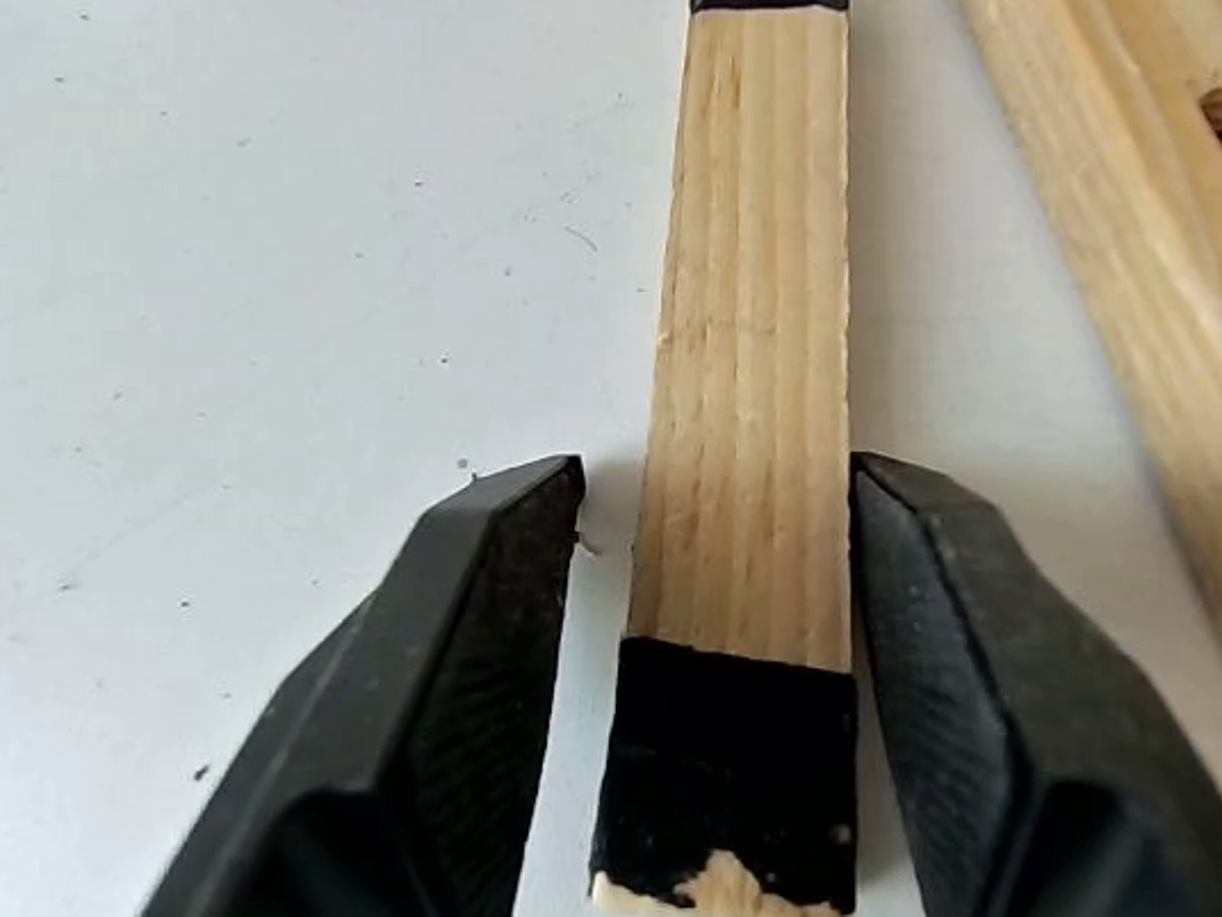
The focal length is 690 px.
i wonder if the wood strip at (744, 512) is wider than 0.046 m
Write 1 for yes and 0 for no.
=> 0
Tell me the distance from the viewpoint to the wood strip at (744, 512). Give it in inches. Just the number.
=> 3.6
